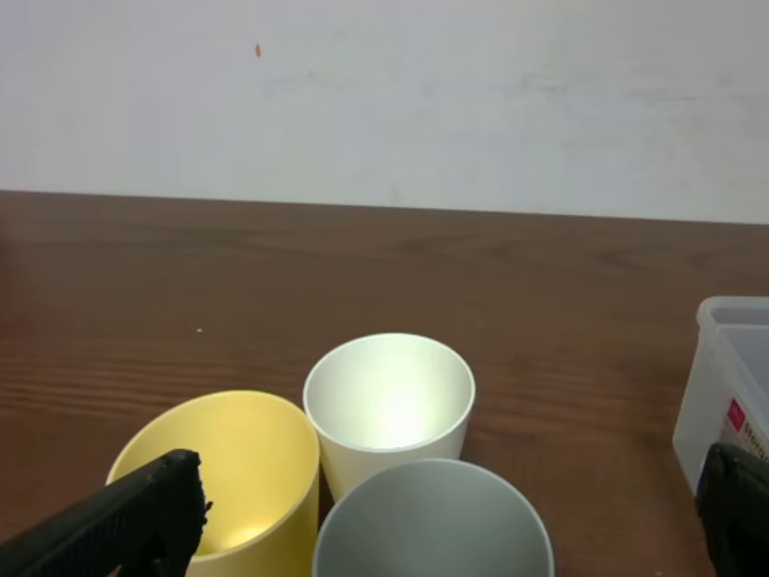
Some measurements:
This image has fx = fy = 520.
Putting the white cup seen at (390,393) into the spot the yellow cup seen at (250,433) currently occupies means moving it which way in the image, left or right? left
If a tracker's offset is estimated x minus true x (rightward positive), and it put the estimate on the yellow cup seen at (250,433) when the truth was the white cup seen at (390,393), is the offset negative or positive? negative
